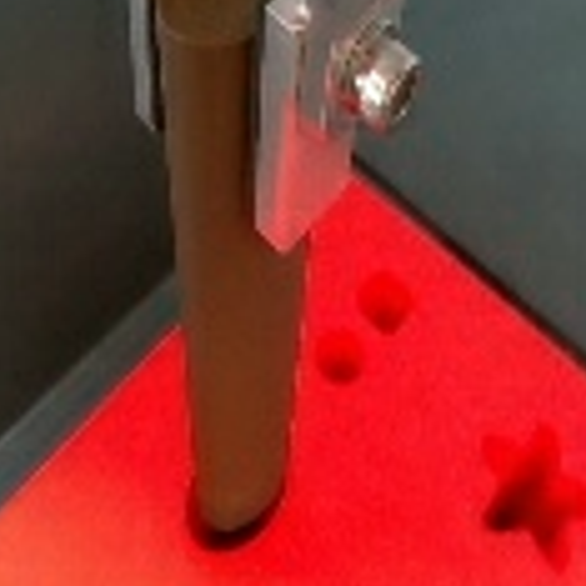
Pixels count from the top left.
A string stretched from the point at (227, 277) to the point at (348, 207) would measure 15.3 centimeters.
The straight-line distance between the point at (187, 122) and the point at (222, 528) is 13.2 centimeters.
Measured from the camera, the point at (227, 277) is 16.2 centimeters away.
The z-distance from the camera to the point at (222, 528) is 23.9 centimeters.
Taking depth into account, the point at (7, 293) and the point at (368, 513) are 14.6 centimeters apart.
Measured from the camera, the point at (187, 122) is 13.1 centimeters away.
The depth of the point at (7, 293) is 28.6 centimeters.
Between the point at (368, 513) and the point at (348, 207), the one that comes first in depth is the point at (368, 513).
